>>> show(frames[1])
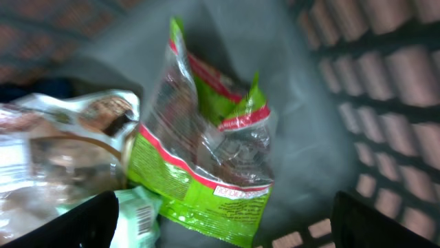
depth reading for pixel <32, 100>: 17.0 cm
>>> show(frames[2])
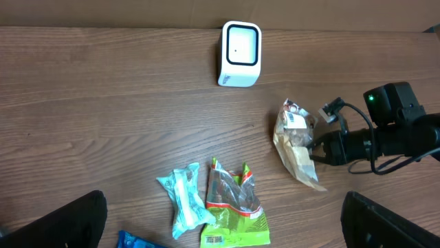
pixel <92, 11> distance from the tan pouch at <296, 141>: 51.5 cm
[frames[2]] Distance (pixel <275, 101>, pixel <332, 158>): 18.8 cm
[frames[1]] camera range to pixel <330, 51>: 13.6 cm
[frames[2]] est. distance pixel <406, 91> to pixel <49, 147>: 65.4 cm
